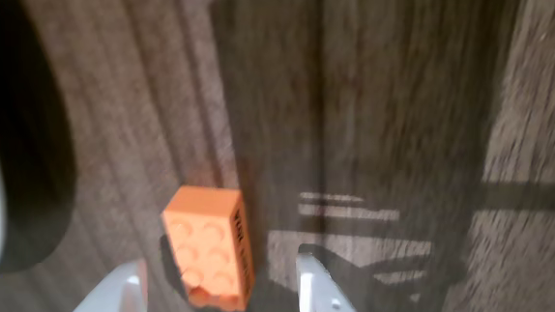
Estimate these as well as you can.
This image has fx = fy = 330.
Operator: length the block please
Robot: Roughly 0.037 m.
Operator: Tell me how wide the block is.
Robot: I'd say 0.021 m.
